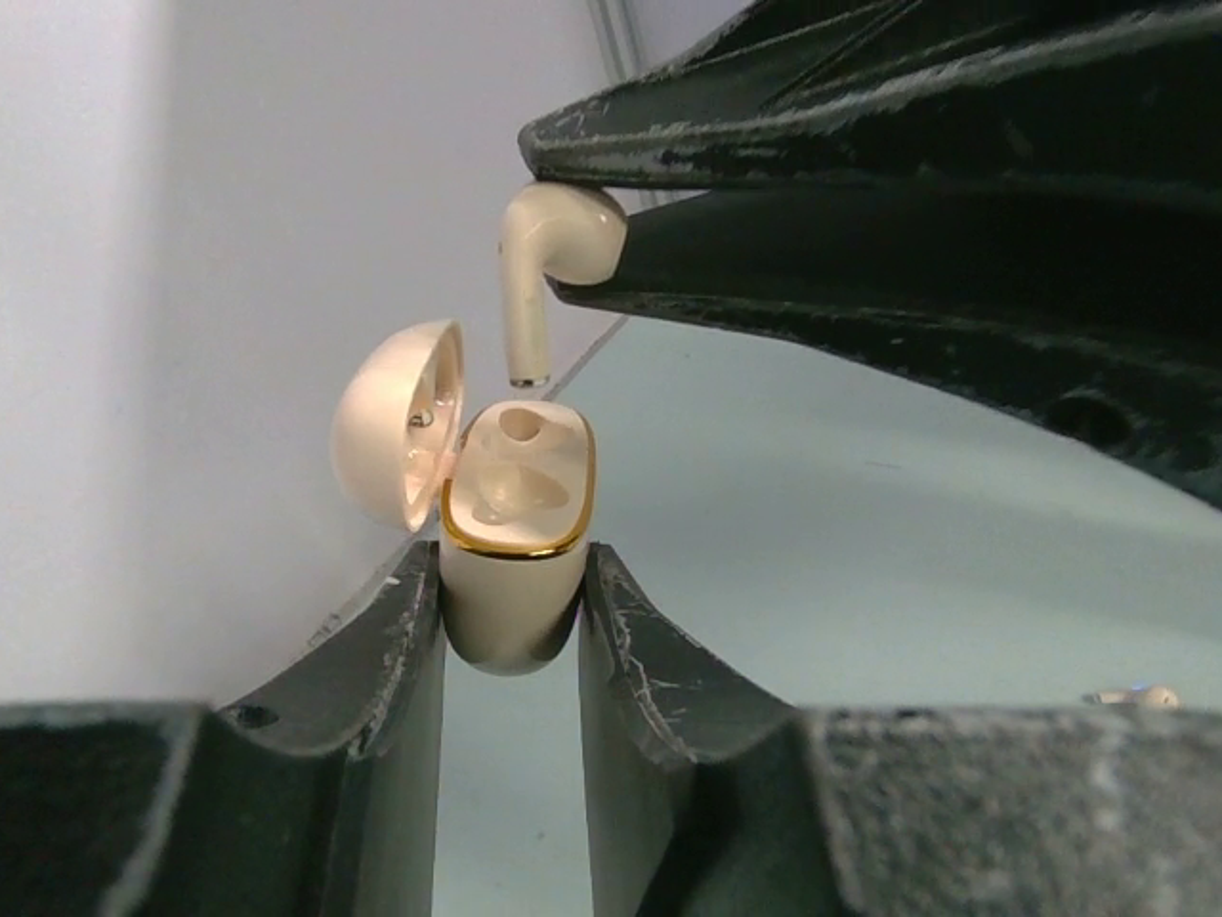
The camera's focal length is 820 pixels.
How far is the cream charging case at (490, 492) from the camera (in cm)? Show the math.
Actual span ≈ 5.0 cm
Edges: (385, 342), (573, 610)
Span in the image = sqrt((573 - 385)^2 + (610 - 342)^2) = 327 px
Depth = focal length * actual span / span in the image = 820 * 5.0 / 327 = 12.5 cm
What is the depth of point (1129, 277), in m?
0.091
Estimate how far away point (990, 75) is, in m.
0.085
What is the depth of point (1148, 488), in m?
0.487
